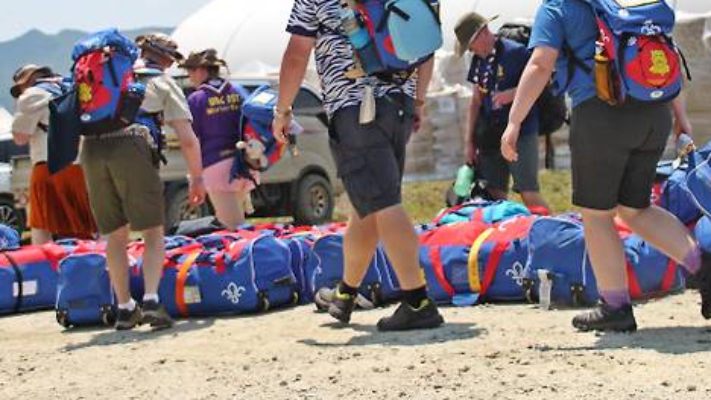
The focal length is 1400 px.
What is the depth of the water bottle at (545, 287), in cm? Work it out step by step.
Edge pixels: (544, 269), (545, 309)
Actual span ≈ 20.2 cm
Apparent span = sqrt((545 - 544)^2 + (309 - 269)^2) = 40 px
Distance = focal length * actual span / apparent span = 1400 * 20.2 / 40 = 707.0 cm
